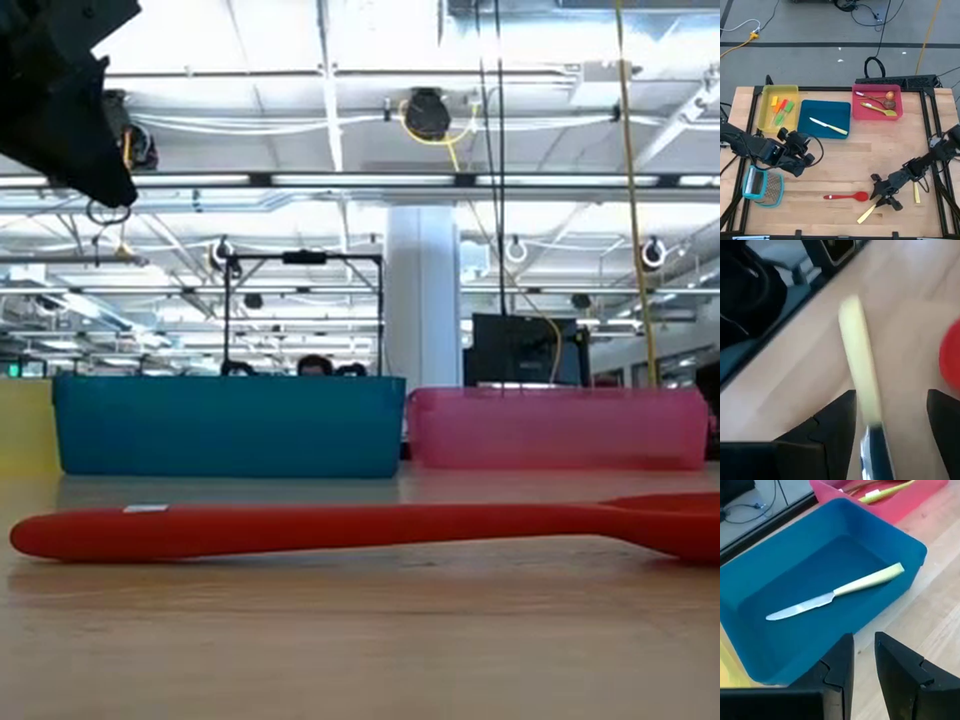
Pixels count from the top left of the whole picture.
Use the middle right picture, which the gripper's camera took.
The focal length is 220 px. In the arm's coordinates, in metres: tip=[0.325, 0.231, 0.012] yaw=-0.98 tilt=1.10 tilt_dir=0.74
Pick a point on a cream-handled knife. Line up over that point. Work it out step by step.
Cream-handled knife: pixel (863, 384)
Going straight down, the gripper lands at: (900, 419)
Error right in the image: about -0.020 m
Error up in the image: about 0.023 m
Image right, in the arm's axes = (cos(yaw), sin(yaw)) = (cos(-0.98), sin(-0.98)) = (0.557, -0.830)
Image up, in the arm's axes = (-sin(yaw), cos(yaw)) = (0.830, 0.557)
Move = error right * image right + error up * image up = -0.020 * (0.557, -0.830) + 0.023 * (0.830, 0.557) = (0.008, 0.029) m
Target = tip + move = (0.325, 0.231) + (0.008, 0.029) = (0.333, 0.260) m
Distance to move = sqrt(0.008^2 + 0.029^2) = 0.030 m
Lined up already (within 0.02 m)? 0.030 >= 0.02, so no
